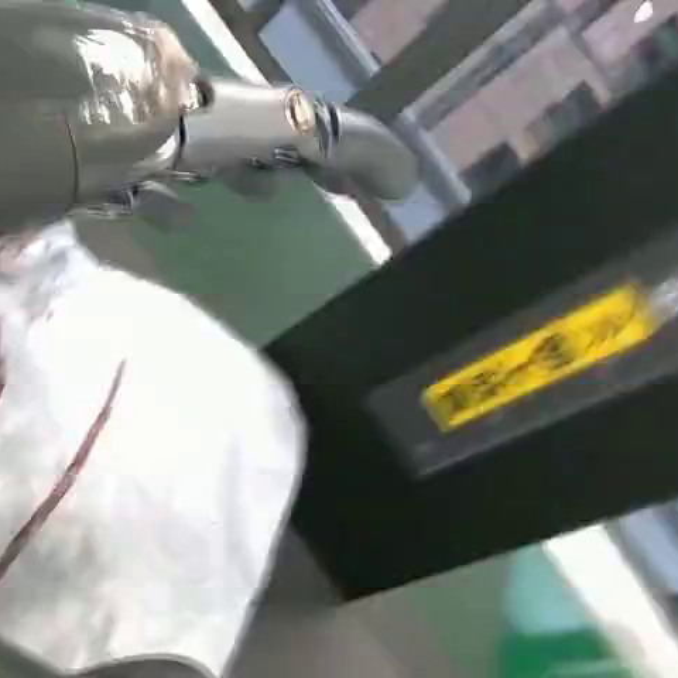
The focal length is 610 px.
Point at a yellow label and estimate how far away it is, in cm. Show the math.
Position in the image: (608, 325)
Edge pixels: (431, 414), (645, 307)
Apparent size = √((645 − 431)² + (414 − 307)²) = 239 px
Physical size ≈ 9.0 cm
Distance from the camera = focal length × physical size / apparent size = 610 × 9.0 / 239 = 23.0 cm
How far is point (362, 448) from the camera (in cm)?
28.2
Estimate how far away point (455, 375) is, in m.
0.248
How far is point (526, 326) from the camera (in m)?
0.228
